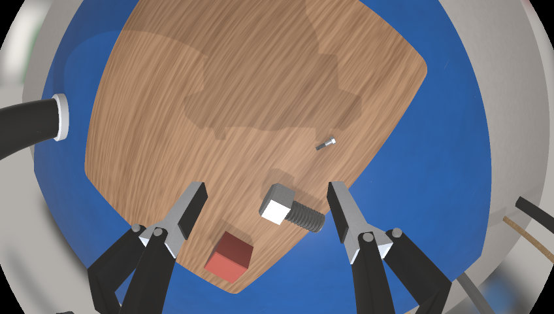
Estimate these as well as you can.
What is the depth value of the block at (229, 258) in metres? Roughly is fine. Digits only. 0.16
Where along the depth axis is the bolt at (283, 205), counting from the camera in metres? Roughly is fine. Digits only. 0.14
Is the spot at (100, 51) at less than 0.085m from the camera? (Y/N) N
